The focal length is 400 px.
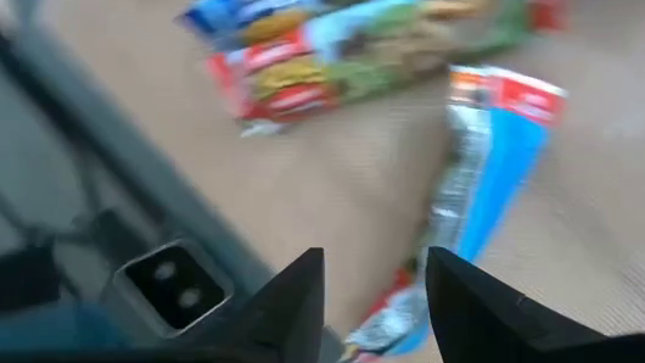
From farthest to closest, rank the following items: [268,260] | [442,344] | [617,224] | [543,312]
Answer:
1. [268,260]
2. [617,224]
3. [442,344]
4. [543,312]

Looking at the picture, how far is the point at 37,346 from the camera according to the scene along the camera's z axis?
0.297 meters

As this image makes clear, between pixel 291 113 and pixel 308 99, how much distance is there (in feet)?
0.044

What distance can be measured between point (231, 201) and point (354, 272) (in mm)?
76

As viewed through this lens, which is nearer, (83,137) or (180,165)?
(180,165)

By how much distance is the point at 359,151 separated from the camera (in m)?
0.175

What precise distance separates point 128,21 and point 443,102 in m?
0.176

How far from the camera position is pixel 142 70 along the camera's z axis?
0.222m

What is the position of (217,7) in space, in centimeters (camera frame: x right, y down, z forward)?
(-4.2, -6.9, 16.0)

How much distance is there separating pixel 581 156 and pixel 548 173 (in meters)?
0.012

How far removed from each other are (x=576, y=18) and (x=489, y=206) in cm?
7.1

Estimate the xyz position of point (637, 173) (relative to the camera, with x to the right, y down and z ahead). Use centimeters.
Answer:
(11.0, -0.3, 13.2)

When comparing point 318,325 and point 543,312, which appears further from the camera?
point 318,325

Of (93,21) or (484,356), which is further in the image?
(93,21)

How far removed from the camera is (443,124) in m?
0.158

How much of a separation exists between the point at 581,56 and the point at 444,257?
0.095m

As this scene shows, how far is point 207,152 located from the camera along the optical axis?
8.39 inches

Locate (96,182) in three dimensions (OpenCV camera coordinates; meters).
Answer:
(-0.142, 0.001, 0.253)

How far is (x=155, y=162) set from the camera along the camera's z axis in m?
0.232

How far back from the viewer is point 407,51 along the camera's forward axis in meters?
0.136

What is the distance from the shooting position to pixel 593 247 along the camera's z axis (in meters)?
0.142

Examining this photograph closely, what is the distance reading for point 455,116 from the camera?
0.428 feet

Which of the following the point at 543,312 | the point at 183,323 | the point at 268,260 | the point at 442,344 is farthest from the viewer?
the point at 268,260
